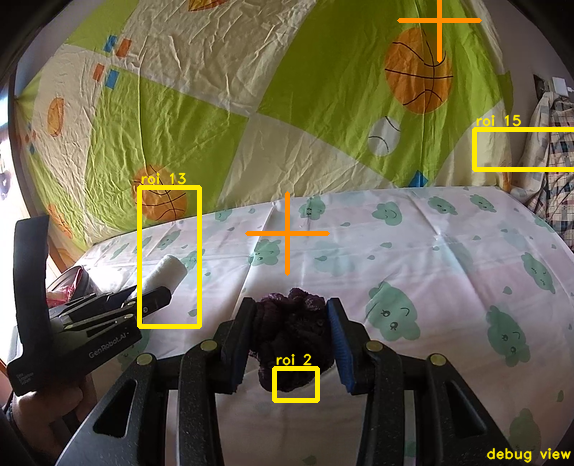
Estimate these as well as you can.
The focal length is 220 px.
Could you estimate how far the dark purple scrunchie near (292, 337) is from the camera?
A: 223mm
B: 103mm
B
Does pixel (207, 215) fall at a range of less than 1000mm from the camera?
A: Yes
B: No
A
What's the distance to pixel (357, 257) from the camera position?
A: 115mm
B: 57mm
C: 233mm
C
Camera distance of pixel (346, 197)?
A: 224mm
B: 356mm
B
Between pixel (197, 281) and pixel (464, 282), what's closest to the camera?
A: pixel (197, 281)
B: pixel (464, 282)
B
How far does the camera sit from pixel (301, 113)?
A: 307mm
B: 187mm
A
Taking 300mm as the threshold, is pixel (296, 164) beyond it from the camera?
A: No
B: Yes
B
